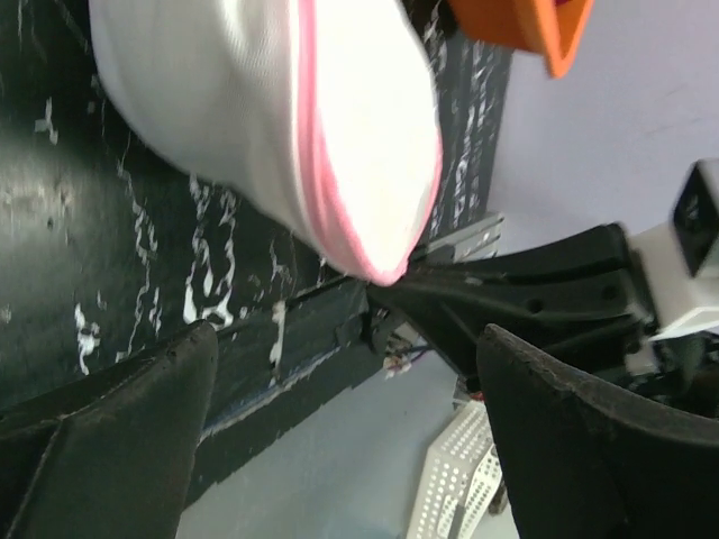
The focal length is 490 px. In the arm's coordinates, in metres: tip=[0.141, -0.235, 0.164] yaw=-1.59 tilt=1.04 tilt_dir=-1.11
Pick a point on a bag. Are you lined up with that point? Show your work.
Bag: at (273, 90)
Spot straight below the gripper: (75, 229)
Gap right in the picture ≈ 0.003 m
Gap up in the picture ≈ 0.068 m
Picture right, in the arm's axes = (cos(yaw), sin(yaw)) = (cos(-1.59), sin(-1.59)) = (-0.019, -1.000)
Picture up, in the arm's axes = (-sin(yaw), cos(yaw)) = (1.000, -0.019)
Move = gap right * picture right + gap up * picture up = 0.003 * (-0.019, -1.000) + 0.068 * (1.000, -0.019) = (0.068, -0.004) m
Goal = tip + move = (0.141, -0.235) + (0.068, -0.004) = (0.209, -0.239) m
Length of the move = sqrt(0.068^2 + (-0.004)^2) = 0.068 m
Lined up (within 0.02 m)? 0.068 >= 0.02, so no
